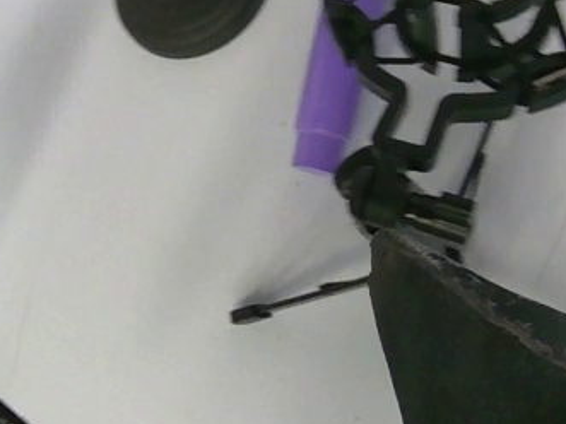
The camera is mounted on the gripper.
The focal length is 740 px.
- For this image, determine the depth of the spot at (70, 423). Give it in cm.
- 44 cm
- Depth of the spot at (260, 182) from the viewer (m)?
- 0.43 m
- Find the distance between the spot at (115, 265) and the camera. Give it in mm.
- 449 mm
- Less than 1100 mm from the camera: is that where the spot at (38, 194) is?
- yes
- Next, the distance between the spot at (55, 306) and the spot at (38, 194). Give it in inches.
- 3 in
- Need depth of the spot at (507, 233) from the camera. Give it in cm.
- 39 cm
